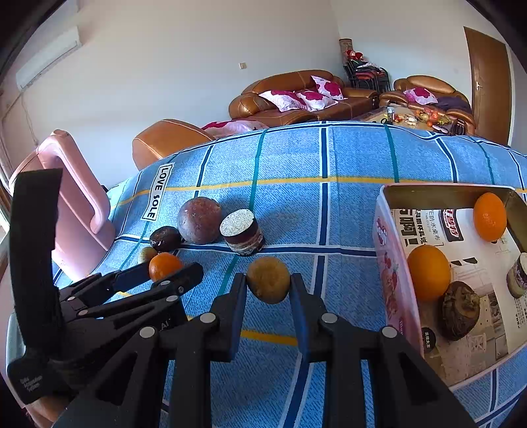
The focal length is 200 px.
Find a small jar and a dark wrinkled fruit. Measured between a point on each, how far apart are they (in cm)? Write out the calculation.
Small jar: pixel (240, 230), depth ≈ 16.8 cm
Dark wrinkled fruit: pixel (165, 238), depth ≈ 20.5 cm
Offset across the image ≈ 9.1 cm
Depth offset = 20.5 - 16.8 = 3.7 cm
Distance = sqrt(offset across the image^2 + depth offset^2) = sqrt(9.1^2 + 3.7^2) = 9.8 cm
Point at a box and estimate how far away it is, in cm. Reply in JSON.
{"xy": [427, 197], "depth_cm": 13.8}
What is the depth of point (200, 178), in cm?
25.4
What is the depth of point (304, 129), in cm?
22.6
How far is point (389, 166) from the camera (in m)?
0.18
